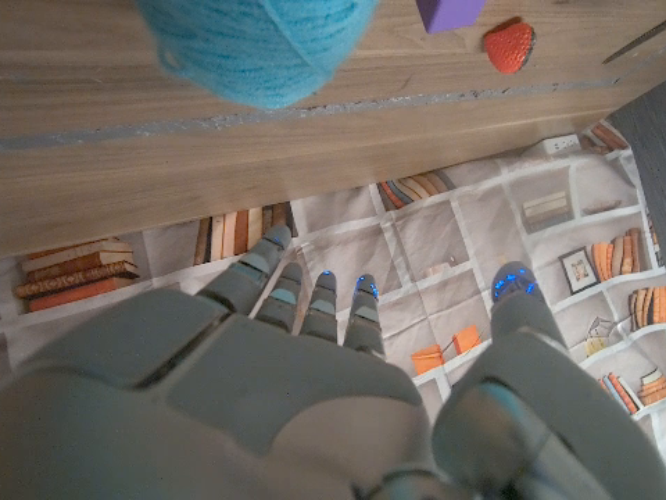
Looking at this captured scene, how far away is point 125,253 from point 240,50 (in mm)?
480

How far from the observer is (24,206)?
13.98 inches

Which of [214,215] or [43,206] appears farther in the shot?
[214,215]

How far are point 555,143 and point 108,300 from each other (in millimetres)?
990

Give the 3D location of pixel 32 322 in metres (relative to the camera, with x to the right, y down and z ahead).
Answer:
(-0.413, 0.095, 0.471)

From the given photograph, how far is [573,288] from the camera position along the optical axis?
0.687m

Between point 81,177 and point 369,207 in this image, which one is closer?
point 81,177

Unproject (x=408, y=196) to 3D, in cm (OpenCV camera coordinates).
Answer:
(16.3, -10.4, 64.7)

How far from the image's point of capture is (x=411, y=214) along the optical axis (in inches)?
25.14

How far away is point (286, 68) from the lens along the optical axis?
5.59 inches

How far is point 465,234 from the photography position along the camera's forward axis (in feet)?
2.147

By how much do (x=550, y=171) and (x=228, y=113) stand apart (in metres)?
0.770

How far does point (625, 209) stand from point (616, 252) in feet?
0.385

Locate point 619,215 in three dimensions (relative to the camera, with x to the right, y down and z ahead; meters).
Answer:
(0.756, -0.083, 0.751)

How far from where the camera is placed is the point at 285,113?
0.345m

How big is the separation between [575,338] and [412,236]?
0.451m

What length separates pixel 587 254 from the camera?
71.3 centimetres

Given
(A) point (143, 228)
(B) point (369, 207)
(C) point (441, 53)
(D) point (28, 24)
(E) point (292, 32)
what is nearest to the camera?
(E) point (292, 32)

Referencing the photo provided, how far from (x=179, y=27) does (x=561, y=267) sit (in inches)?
32.80

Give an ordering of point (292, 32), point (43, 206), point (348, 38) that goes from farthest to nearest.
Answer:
1. point (43, 206)
2. point (348, 38)
3. point (292, 32)

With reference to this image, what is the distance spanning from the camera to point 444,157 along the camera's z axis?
663 mm

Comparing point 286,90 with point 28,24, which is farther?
point 28,24

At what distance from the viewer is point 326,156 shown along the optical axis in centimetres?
47.7
